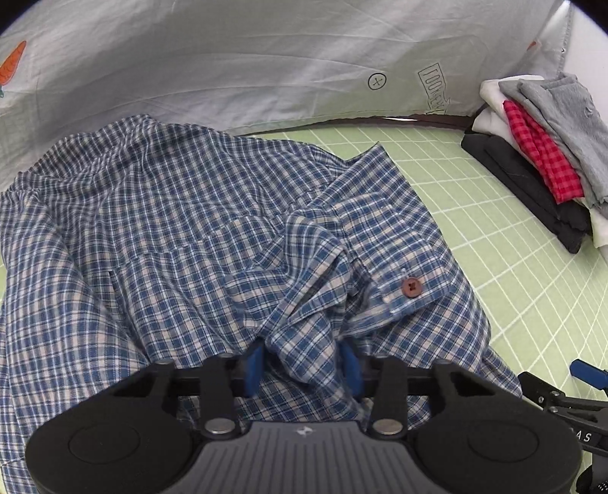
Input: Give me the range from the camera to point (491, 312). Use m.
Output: 0.214 m
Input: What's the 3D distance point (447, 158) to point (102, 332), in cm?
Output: 45.0 cm
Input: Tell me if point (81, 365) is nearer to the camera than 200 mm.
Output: Yes
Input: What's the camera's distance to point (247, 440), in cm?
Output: 5.6 cm
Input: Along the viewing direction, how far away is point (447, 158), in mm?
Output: 360 mm
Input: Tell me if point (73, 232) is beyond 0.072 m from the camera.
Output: Yes
